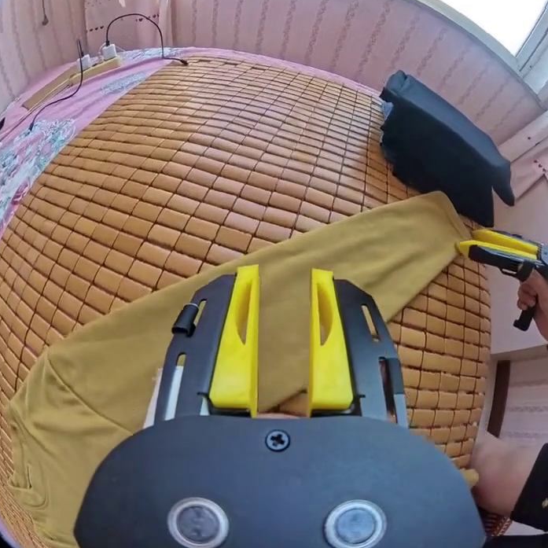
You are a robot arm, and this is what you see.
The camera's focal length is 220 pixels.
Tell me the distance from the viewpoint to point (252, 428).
Its depth is about 1.9 inches.
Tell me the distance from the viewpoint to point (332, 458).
Its depth is about 1.6 inches.
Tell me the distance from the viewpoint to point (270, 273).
Its depth is about 7.7 inches.
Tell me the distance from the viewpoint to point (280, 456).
Its depth is about 1.7 inches.
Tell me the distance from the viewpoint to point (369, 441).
Its depth is about 1.7 inches.
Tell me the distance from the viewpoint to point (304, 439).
Its depth is about 1.8 inches.
